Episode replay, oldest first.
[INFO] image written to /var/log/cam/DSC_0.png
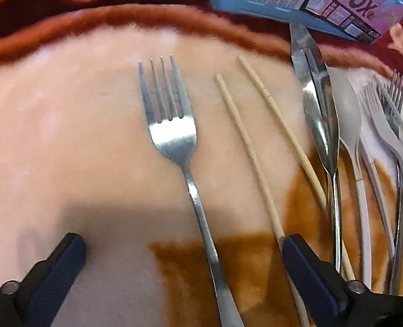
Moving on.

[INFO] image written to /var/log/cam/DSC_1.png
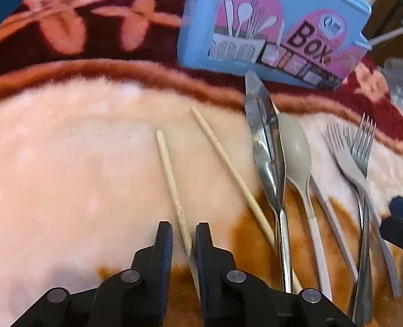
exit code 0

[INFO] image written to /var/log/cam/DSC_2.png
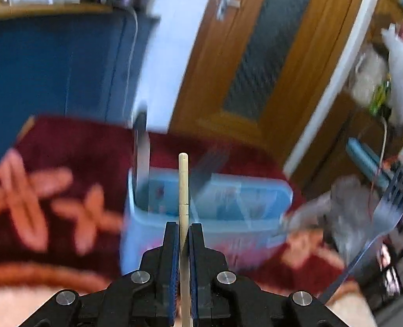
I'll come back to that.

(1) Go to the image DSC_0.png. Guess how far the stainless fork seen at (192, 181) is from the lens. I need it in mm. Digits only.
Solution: 118
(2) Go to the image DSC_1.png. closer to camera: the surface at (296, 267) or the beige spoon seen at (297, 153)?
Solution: surface at (296, 267)
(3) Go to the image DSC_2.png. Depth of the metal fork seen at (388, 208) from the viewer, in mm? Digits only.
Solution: 149
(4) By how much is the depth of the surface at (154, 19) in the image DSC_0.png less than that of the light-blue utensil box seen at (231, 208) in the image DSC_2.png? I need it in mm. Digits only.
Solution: 148
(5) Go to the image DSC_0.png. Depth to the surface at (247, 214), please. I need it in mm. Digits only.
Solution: 120
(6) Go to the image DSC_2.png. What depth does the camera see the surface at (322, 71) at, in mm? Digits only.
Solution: 1282
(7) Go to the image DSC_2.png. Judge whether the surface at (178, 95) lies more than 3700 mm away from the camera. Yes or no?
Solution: No
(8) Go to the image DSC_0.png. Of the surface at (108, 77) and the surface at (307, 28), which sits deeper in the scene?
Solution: surface at (307, 28)
